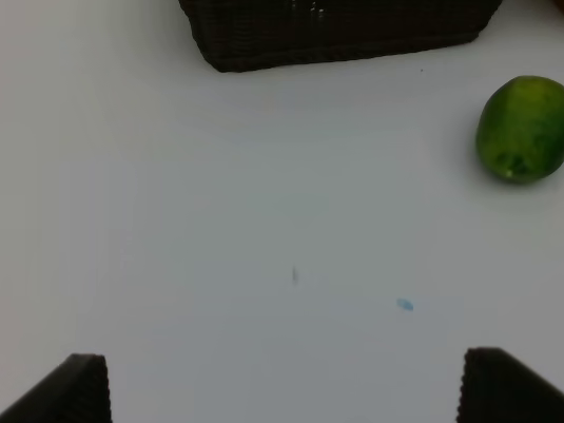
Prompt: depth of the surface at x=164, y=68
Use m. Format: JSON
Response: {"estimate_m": 0.476}

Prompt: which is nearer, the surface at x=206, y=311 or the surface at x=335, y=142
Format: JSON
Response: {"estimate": "surface at x=206, y=311"}

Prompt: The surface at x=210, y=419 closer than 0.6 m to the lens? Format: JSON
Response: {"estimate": true}

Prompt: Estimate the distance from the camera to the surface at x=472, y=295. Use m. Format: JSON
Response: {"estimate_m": 0.361}

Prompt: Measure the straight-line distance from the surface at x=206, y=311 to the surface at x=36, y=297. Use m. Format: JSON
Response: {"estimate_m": 0.097}

